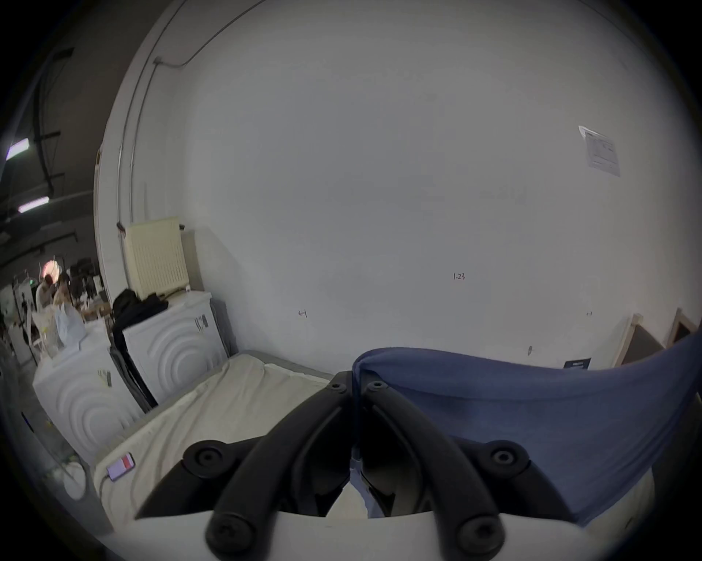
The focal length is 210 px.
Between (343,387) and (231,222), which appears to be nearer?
(343,387)

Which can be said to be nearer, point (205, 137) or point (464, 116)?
point (464, 116)

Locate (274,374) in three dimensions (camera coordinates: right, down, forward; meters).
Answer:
(-0.349, 0.426, 0.843)

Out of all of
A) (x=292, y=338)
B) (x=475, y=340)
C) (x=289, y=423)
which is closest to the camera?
(x=289, y=423)

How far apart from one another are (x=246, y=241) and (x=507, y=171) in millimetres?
1129

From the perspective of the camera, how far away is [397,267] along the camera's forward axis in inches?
27.62

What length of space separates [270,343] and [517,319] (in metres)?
1.18

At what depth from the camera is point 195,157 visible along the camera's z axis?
96.6 cm

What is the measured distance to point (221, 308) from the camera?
1.20 metres

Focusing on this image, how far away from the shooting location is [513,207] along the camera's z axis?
0.50 m

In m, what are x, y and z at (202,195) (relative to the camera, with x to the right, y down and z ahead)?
(-0.935, -0.538, 1.014)

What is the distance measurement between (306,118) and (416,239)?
65.1 centimetres

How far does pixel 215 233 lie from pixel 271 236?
478 mm

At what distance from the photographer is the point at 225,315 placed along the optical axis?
47.44 inches

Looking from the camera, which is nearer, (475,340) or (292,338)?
(475,340)

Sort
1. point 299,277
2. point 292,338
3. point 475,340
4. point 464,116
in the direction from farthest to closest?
1. point 292,338
2. point 299,277
3. point 475,340
4. point 464,116

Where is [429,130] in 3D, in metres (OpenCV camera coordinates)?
(0.252, -0.488, 0.530)

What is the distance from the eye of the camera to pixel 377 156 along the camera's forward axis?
2.030 feet

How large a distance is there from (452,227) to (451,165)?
7.87 inches

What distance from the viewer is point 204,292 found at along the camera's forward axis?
41.13 inches

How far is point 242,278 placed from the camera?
1.03 meters

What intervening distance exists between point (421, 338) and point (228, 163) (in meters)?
1.25

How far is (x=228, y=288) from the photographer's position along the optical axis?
3.641 feet
